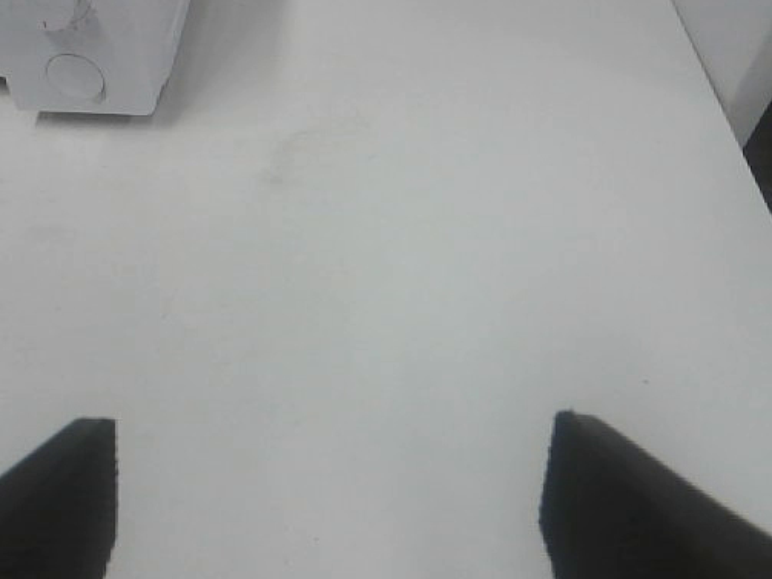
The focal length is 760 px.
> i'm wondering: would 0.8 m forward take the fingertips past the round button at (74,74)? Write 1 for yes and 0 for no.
1
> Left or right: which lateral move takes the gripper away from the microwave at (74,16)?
right
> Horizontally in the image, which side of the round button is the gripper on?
right
